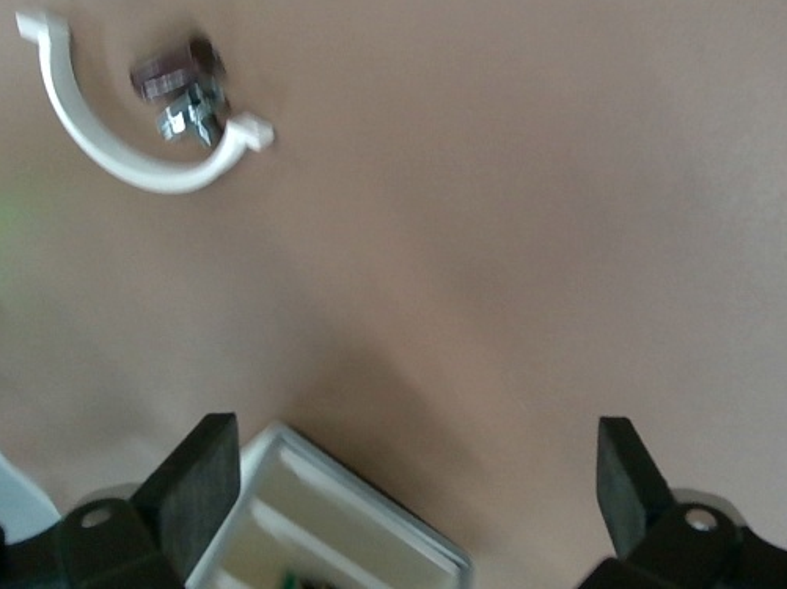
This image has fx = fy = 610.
The white curved clip — how much sideways and how much up or down to line up? Report lengths in m. Leave out the unit. Count right and up as positive.

(-0.15, 0.10)

what's the forward distance to the white curved clip from the fingertips along the approach axis
Report lengths in m. Leave out the unit.

0.30

